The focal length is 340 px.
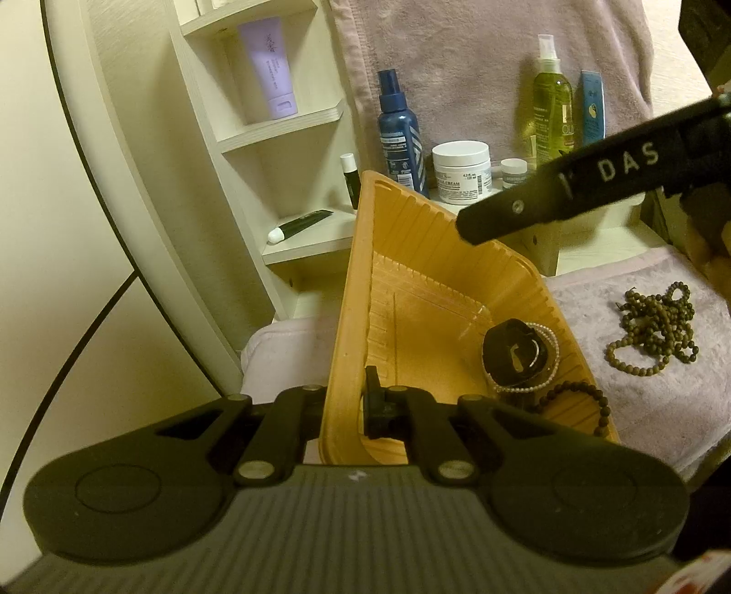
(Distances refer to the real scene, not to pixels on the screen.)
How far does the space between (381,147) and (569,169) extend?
11.36 inches

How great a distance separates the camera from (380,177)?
0.282 meters

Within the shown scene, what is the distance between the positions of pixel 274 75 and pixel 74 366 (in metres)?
0.383

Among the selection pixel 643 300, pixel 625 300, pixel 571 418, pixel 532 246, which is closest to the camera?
pixel 571 418

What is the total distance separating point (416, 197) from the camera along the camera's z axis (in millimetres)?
292

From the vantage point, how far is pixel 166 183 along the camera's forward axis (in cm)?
38.3

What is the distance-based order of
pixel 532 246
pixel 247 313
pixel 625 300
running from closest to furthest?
pixel 625 300 < pixel 532 246 < pixel 247 313

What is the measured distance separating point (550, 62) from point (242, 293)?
517mm

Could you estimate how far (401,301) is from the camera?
0.278m

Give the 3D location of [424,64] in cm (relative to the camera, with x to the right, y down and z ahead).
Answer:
(7.0, -24.2, 29.7)

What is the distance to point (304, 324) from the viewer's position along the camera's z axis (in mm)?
394

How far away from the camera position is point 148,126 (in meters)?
0.334

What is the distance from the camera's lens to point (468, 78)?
302 millimetres

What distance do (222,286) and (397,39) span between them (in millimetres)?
413

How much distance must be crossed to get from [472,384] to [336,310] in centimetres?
20.5

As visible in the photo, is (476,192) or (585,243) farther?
(585,243)

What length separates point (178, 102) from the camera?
0.323 metres

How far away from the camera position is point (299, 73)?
31.7cm

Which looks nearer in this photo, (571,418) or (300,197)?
(571,418)

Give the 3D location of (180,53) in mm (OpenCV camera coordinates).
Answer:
(-160, -215, 217)

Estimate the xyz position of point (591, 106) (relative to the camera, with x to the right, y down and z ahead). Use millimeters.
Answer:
(278, -222, 288)

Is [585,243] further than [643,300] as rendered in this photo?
Yes

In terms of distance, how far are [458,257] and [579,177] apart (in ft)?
0.763
